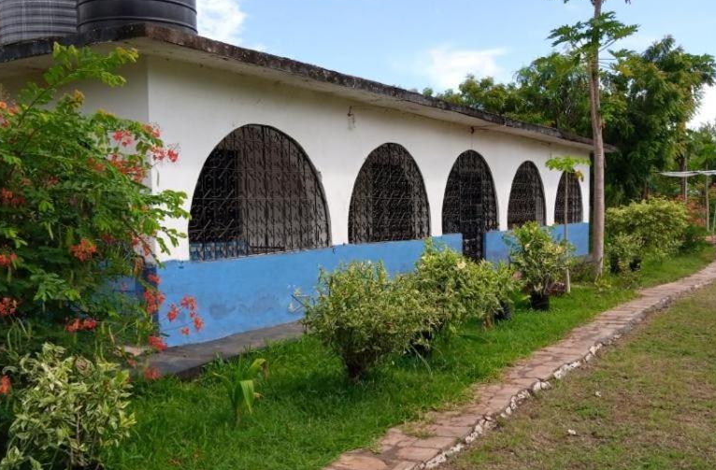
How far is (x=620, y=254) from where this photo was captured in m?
11.7

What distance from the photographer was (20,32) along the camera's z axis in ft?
23.5

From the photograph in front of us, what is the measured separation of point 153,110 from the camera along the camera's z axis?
593cm

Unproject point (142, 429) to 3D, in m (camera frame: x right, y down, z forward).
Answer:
(-1.21, 1.09, 4.22)

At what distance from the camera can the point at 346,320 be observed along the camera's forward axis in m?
4.83

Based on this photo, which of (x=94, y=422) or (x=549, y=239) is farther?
(x=549, y=239)

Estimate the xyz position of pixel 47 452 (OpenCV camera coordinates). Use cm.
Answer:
(-141, 99, 343)

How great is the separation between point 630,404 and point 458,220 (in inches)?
267

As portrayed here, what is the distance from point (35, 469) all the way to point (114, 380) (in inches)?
19.3

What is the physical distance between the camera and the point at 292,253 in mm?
7503

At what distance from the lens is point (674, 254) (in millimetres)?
16359

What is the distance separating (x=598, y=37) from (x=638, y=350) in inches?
190

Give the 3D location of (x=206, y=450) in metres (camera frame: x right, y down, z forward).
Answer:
(-0.81, 1.15, 4.00)

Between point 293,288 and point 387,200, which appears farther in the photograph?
point 387,200

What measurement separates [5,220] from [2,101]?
743 millimetres

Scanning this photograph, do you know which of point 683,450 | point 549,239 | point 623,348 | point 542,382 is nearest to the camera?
point 683,450

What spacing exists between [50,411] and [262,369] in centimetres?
219

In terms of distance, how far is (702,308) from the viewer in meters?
9.02

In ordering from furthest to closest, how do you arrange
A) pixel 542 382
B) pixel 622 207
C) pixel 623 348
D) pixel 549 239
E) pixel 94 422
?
pixel 622 207 → pixel 549 239 → pixel 623 348 → pixel 542 382 → pixel 94 422

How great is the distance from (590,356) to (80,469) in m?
4.50

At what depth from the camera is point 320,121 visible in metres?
7.92

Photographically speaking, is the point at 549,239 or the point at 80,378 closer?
the point at 80,378

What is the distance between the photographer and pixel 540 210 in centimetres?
1469
